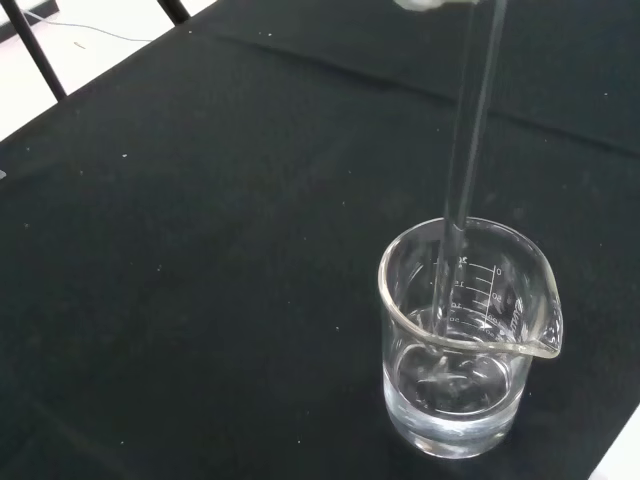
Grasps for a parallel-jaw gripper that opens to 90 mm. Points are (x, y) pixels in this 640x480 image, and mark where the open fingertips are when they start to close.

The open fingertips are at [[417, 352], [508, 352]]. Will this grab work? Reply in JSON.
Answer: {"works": false, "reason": "too_narrow"}

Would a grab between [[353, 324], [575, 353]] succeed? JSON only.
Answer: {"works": true}

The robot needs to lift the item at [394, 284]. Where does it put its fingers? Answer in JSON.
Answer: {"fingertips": [[357, 299], [572, 335]]}

